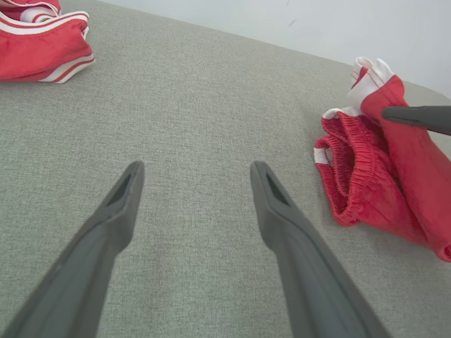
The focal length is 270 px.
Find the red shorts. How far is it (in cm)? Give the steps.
Pixel: (392, 182)
Endpoints: (331, 210), (433, 142)
Apparent size = √((433 - 331)² + (210 - 142)²) = 123 px
Actual size ≈ 9.6 cm
Distance = focal length · actual size / apparent size = 270 · 9.6 / 123 = 21.1 cm
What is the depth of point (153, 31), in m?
0.366
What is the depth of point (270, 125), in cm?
28.8
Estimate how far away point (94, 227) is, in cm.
7.7
